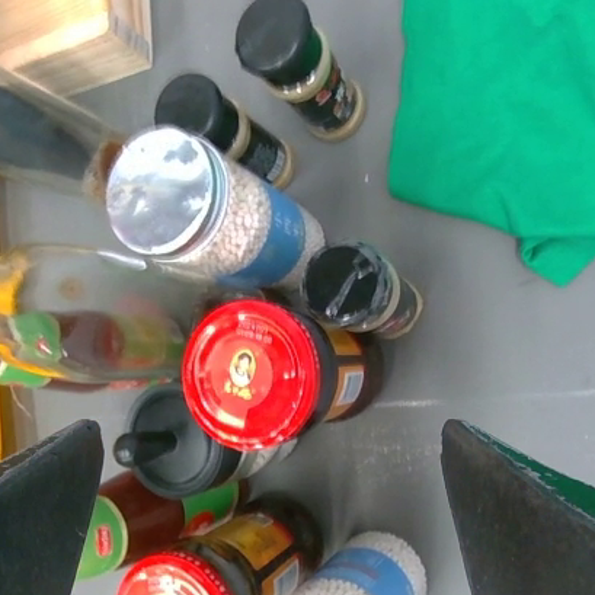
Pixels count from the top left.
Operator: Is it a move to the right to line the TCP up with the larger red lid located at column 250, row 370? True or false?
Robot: false
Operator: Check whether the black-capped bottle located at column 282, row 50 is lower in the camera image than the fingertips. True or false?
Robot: false
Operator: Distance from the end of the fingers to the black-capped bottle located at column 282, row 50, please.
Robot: 210 millimetres
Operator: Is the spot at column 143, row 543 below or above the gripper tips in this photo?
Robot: below
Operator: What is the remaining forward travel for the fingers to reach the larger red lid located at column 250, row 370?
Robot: 75 millimetres
